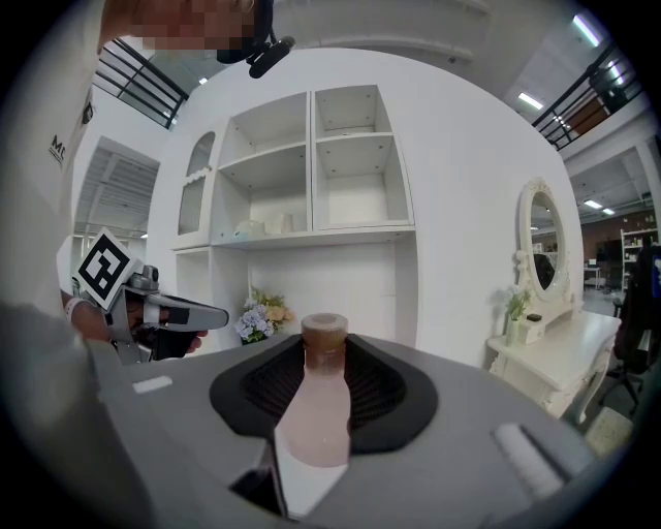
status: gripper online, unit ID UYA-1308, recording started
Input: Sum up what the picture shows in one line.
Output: A wide-angle view from a gripper with a pinkish bottle between its fingers, facing white shelves and a vanity in a large indoor space.
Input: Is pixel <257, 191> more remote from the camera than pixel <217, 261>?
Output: Yes.
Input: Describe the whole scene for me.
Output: A gripper with dark ribbed fingers is in the foreground, with a pinkish bottle between them. Behind it is a white wall with built-in shelving and some flowers, and a white vanity stands to the right. A person's arm and another device with a black-and-white square marker are on the left.
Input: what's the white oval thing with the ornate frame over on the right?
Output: A mirror
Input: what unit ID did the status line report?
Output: The unit ID is UYA-1308.
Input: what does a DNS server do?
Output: It translates domain names into IP addresses so computers can find each other on a network.
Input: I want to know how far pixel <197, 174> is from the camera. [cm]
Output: Roughly 51.0 centimeters.
